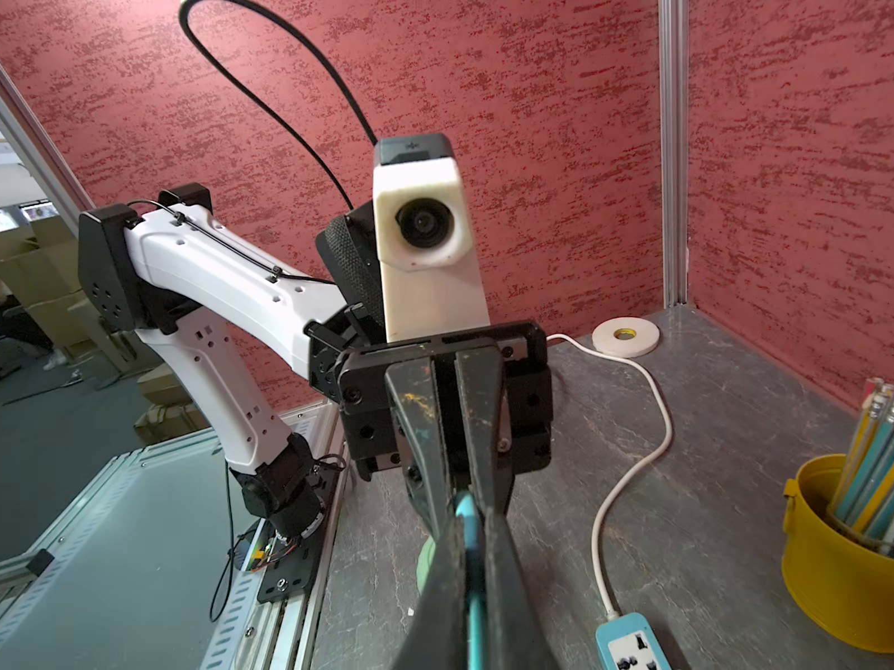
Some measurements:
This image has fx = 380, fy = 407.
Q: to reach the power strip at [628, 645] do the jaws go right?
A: yes
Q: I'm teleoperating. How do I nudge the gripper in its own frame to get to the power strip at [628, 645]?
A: 12.9 cm to the right / 28.8 cm down / 11.6 cm forward
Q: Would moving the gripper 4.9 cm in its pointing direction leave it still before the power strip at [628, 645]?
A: yes
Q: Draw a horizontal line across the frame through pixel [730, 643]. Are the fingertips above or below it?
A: above
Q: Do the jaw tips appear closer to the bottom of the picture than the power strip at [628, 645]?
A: no
